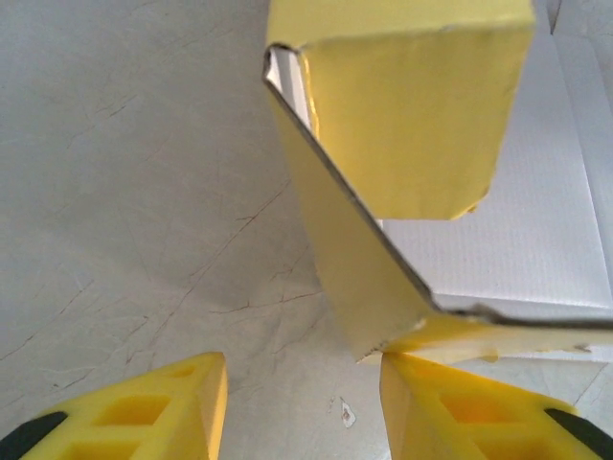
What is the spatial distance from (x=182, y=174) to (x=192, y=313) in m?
0.062

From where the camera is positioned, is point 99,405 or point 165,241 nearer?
point 99,405

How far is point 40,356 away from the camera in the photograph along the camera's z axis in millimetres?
136

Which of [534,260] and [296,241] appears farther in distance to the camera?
[534,260]

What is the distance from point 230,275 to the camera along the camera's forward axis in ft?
0.525

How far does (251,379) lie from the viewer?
149 millimetres

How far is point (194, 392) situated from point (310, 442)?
0.314 ft

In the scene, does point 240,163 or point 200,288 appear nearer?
point 200,288

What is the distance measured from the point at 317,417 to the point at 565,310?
0.456 feet

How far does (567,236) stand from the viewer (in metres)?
0.207

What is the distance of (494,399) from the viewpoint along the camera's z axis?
69 millimetres

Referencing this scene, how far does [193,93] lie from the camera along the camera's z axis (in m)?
0.184

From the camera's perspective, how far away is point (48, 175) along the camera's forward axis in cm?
15.6

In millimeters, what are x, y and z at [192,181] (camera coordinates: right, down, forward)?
(-49, -22, 170)

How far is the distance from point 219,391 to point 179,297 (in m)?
0.074

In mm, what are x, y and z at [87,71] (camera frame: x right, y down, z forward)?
(-100, -75, 175)

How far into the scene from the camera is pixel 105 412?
0.214 ft
